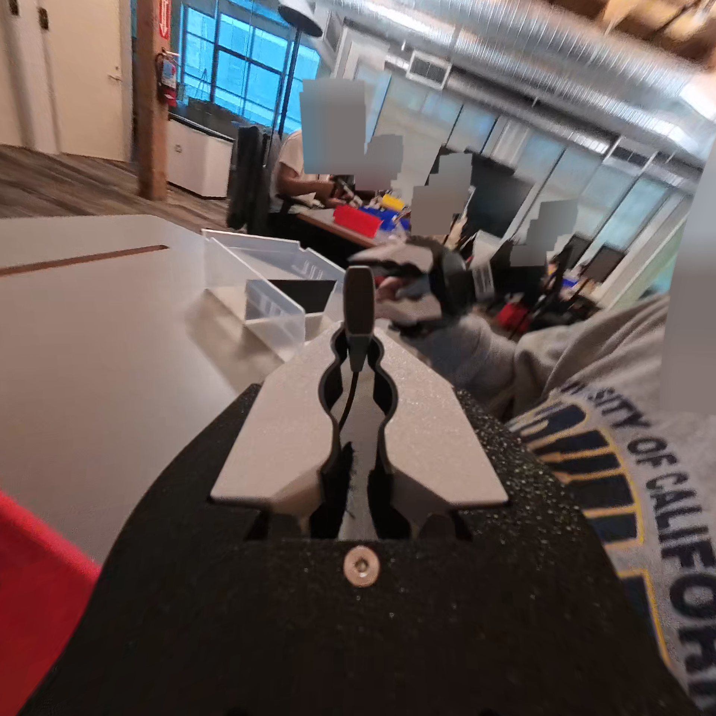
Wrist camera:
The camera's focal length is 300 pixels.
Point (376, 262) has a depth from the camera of 274 millimeters.
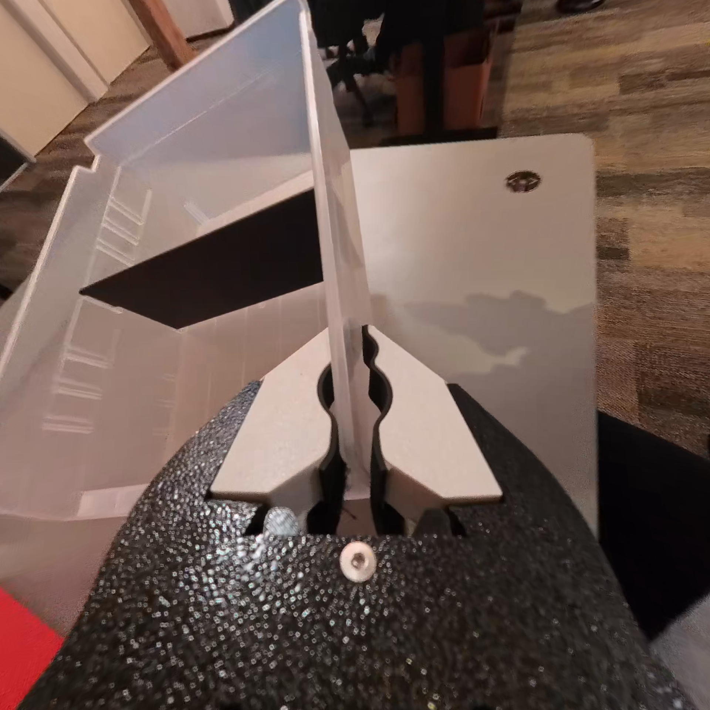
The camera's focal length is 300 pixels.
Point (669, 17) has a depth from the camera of 1479 millimeters.
